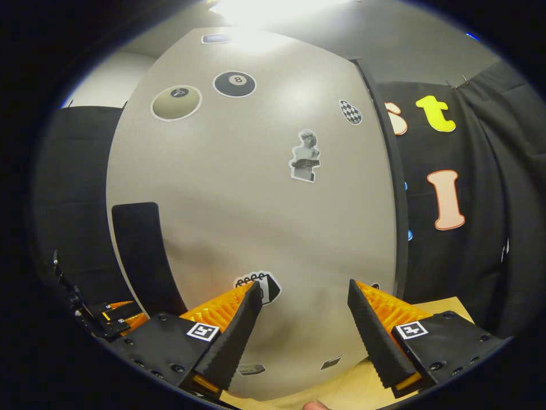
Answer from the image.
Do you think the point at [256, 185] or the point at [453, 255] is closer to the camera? The point at [256, 185]
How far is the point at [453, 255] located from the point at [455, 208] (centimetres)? About 24.7 cm
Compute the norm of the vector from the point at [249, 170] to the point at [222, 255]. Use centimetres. About 8.2 cm
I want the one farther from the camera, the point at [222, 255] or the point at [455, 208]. The point at [455, 208]
